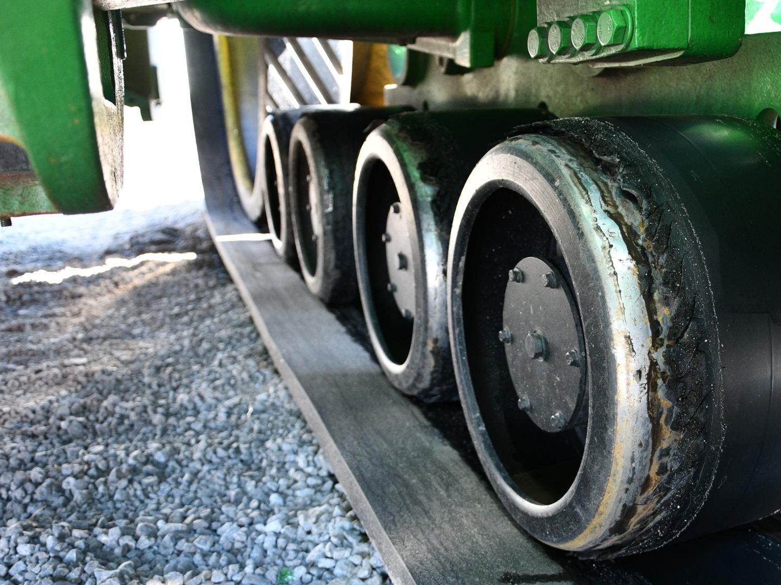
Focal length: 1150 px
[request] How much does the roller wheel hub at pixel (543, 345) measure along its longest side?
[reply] 173 millimeters
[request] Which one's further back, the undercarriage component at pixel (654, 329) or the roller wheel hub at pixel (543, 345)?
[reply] the roller wheel hub
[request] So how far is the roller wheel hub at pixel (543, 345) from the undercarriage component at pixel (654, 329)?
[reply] 231 millimeters
